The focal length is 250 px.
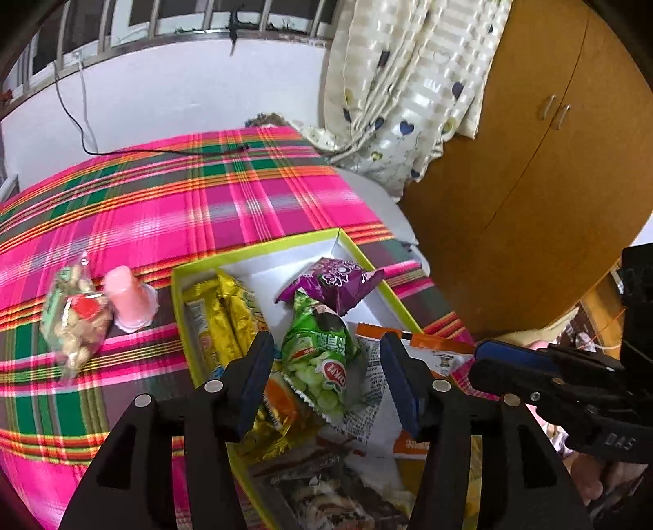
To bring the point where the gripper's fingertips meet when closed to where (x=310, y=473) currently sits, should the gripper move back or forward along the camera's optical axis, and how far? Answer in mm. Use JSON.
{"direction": "back", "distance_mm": 28}

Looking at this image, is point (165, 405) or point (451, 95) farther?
point (451, 95)

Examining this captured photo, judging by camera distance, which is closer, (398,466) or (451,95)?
(398,466)

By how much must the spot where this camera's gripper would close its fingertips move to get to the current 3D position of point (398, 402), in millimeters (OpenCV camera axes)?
(29, 15, -46)

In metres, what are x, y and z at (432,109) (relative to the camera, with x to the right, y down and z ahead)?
(0.330, -0.505, 0.595)

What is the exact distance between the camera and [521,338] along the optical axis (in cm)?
58.4

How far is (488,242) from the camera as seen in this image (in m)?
0.725

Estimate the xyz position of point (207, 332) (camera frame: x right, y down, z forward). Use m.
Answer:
(-0.077, 0.039, 0.148)

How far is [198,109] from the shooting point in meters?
0.482

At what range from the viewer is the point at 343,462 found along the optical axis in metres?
0.110

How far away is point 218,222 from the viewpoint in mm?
247

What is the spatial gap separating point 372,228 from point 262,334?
0.222 meters

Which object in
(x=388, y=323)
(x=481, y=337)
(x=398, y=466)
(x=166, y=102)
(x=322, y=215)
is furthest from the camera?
(x=481, y=337)

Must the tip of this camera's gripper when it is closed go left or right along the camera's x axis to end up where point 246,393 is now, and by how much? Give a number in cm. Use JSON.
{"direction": "left", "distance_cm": 2.6}

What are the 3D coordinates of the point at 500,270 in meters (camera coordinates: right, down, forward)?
(0.598, -0.011, 0.700)

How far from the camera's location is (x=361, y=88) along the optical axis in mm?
527

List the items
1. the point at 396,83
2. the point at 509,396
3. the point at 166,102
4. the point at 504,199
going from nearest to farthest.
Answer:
1. the point at 509,396
2. the point at 166,102
3. the point at 396,83
4. the point at 504,199

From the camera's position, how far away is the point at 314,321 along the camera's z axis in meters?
0.157

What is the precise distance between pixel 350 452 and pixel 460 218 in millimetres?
886

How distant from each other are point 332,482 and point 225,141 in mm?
475

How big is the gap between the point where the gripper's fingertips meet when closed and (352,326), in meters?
0.072

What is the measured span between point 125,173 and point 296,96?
1.669 ft

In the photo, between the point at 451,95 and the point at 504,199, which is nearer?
the point at 451,95

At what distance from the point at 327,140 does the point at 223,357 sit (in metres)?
0.673

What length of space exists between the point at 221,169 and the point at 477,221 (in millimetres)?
802

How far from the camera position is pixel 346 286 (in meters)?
0.173

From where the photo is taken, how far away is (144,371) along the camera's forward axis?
0.455 feet
